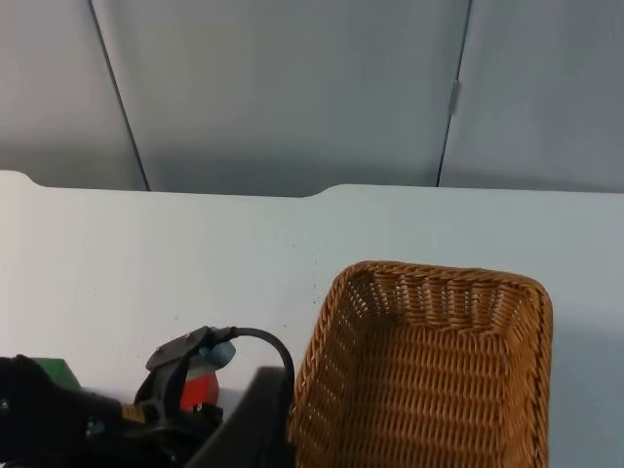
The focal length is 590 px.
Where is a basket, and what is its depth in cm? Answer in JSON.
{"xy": [425, 370], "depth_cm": 54.2}
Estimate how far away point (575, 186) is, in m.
0.789
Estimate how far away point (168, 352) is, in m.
0.447
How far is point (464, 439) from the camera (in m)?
0.490
